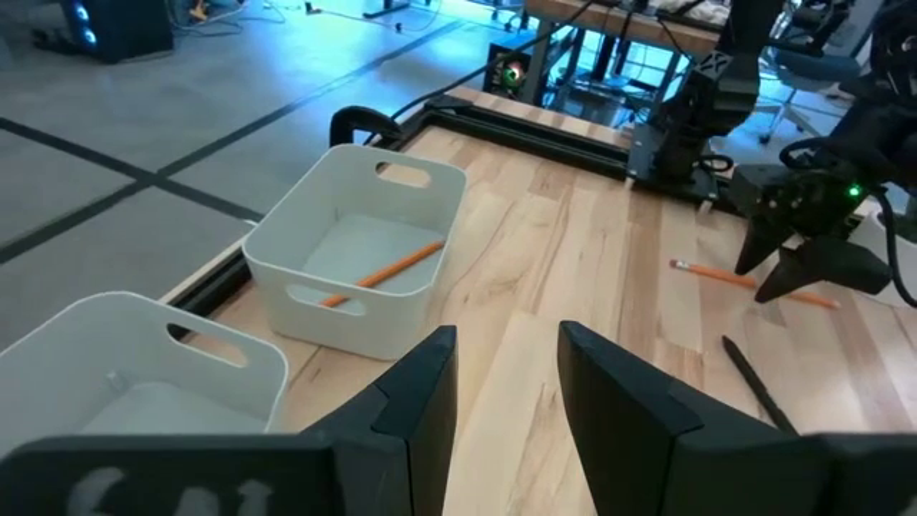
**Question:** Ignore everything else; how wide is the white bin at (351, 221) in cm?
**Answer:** 16.9 centimeters

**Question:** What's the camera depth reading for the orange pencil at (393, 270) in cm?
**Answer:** 44.1 centimeters.

